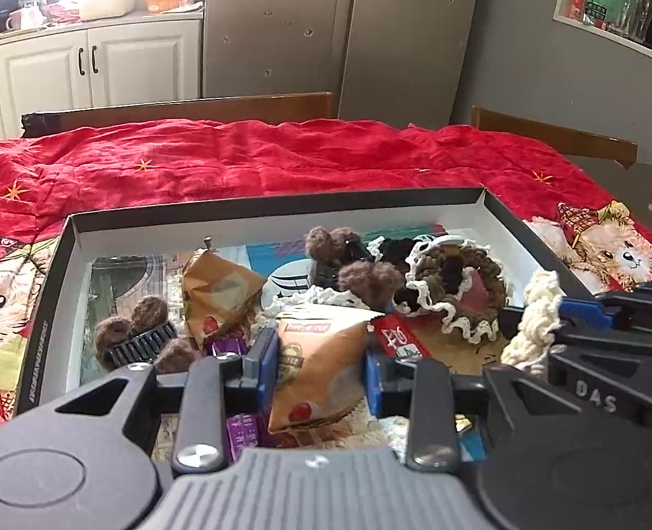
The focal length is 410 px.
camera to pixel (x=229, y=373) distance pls About 107 mm
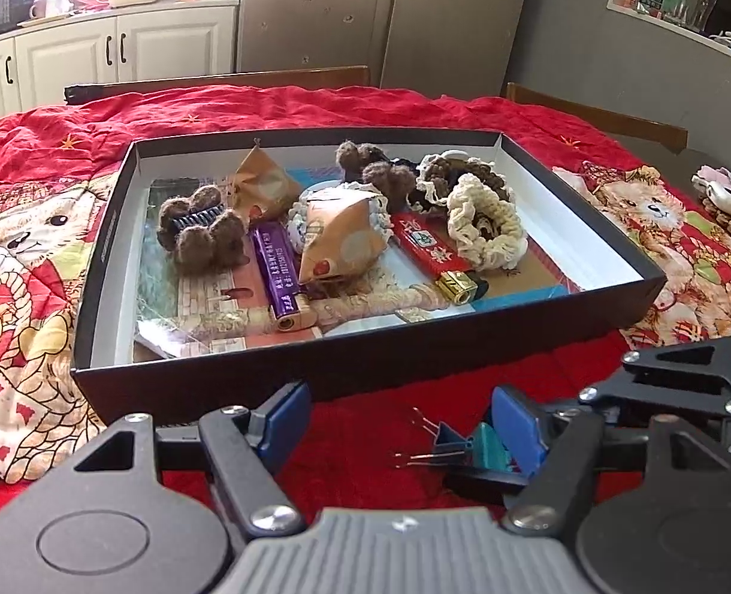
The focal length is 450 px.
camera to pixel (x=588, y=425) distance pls About 92 mm
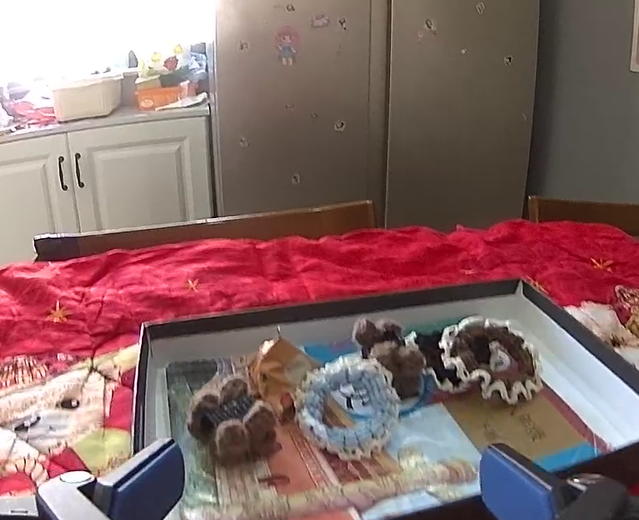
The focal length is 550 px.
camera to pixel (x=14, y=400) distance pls About 358 mm
